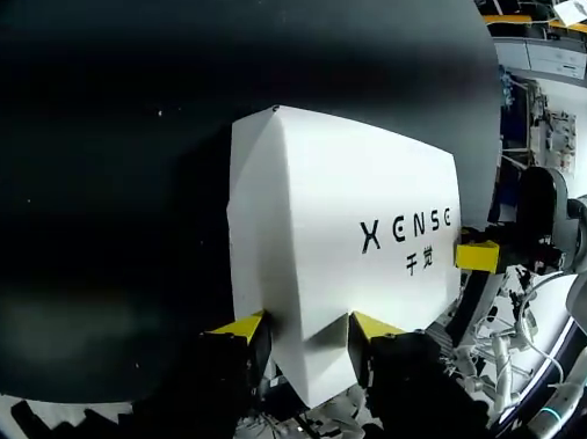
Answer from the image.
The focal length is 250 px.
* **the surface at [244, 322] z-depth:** 9.4cm
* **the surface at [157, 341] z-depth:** 11.9cm
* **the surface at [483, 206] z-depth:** 45.7cm
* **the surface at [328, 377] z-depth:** 9.8cm
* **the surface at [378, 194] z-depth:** 11.5cm
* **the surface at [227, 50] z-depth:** 10.3cm
